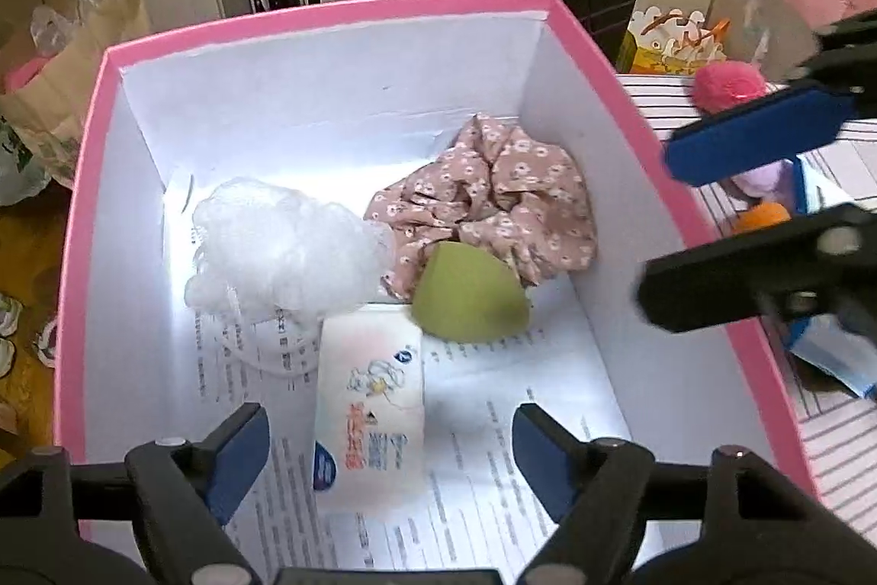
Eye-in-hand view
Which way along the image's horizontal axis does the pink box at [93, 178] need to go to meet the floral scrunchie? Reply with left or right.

Right.

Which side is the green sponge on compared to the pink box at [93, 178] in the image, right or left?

Right.

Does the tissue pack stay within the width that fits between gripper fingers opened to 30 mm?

No.

